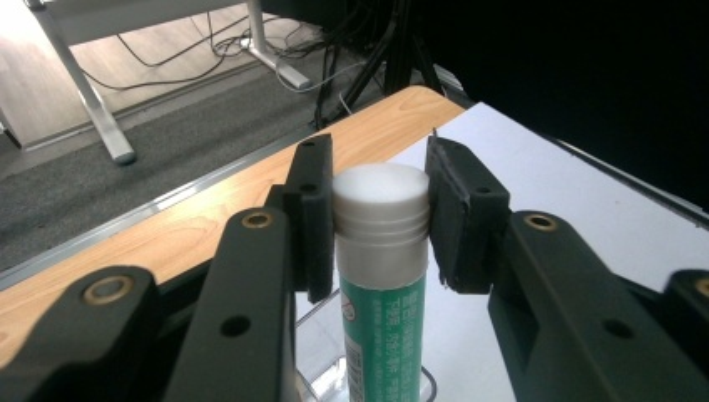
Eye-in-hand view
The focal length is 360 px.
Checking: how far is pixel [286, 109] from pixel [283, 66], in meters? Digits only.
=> 0.269
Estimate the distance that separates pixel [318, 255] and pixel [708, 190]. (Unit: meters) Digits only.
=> 1.039
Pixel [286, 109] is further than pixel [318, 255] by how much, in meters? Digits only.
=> 1.399
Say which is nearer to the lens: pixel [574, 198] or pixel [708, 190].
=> pixel [574, 198]
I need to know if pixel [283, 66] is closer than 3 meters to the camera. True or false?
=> True
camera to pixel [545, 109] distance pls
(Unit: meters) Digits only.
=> 1.012
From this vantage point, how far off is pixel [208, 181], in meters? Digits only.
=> 1.204
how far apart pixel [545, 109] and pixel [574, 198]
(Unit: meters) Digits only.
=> 0.767
